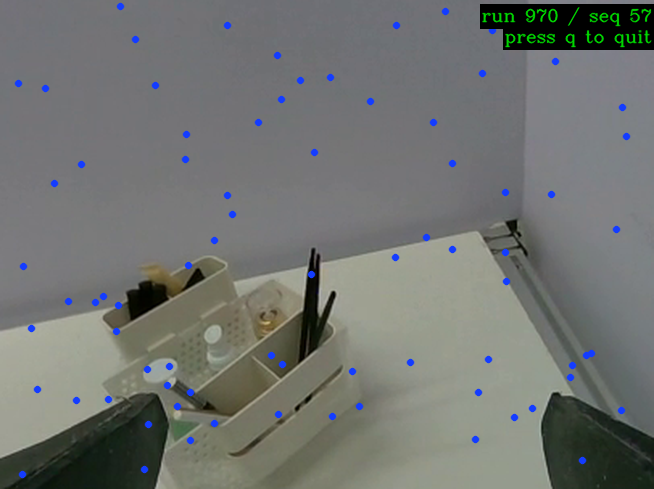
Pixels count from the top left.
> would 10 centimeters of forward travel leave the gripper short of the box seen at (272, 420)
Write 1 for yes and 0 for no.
1
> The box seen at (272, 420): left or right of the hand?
Left.
